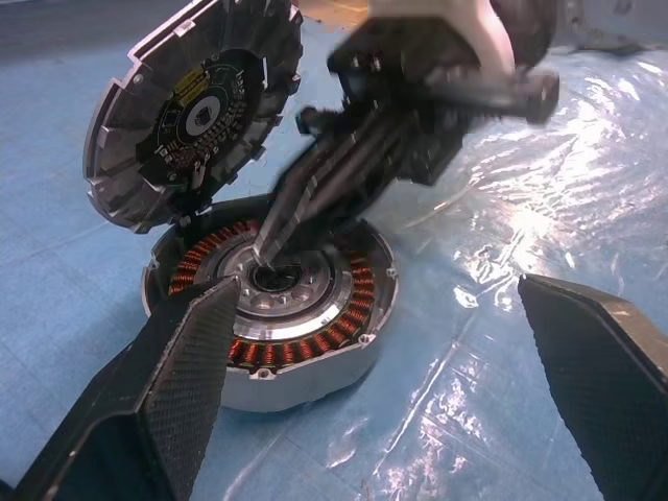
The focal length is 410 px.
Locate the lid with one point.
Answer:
(188, 110)

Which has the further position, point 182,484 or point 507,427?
point 507,427

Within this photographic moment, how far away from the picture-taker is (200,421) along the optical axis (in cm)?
7.7

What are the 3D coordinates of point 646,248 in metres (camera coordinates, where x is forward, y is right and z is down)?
(0.235, 0.180, -0.004)

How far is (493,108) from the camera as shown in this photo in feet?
0.409

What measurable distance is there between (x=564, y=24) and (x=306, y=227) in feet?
0.460

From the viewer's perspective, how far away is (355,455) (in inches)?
5.33

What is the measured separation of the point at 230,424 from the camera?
140mm

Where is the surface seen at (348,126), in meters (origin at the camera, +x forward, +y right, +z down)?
(0.145, 0.004, -0.046)

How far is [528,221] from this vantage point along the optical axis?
246 millimetres

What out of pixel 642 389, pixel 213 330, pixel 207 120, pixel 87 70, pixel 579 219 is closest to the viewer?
pixel 642 389

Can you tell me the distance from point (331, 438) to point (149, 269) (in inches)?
3.45

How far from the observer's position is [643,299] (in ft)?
0.665

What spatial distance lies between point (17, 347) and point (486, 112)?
191mm

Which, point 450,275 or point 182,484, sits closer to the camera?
point 182,484

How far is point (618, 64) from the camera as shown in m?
0.535

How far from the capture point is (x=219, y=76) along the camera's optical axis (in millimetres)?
129

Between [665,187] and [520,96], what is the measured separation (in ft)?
0.820
